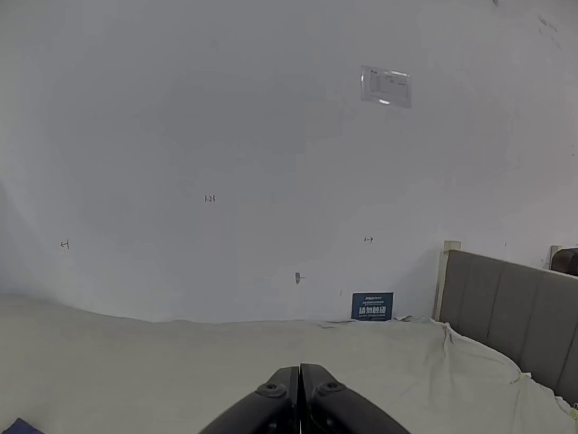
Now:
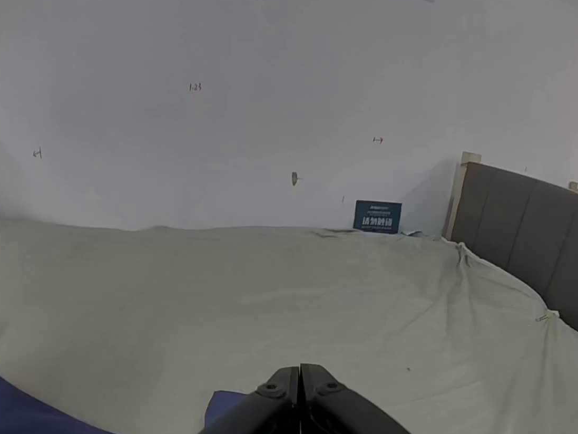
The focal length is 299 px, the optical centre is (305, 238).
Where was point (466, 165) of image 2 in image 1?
[448, 253]
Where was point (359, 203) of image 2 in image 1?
[355, 295]
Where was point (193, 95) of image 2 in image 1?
[207, 205]
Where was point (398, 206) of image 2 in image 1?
[390, 295]
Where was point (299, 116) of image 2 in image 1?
[299, 223]
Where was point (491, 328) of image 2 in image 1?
[468, 395]
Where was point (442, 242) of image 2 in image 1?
[430, 324]
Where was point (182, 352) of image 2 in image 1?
hidden
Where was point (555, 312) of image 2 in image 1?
[527, 374]
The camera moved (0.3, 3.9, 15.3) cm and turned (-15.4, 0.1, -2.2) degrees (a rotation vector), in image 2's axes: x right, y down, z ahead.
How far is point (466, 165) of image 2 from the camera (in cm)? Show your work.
Match in image 1: (448, 253)
Lens distortion: too large to triangulate
Estimated depth ≈ 92.8 cm
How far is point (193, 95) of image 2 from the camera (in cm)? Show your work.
Match in image 1: (207, 205)
Lens distortion: too large to triangulate
Estimated depth ≈ 82.5 cm
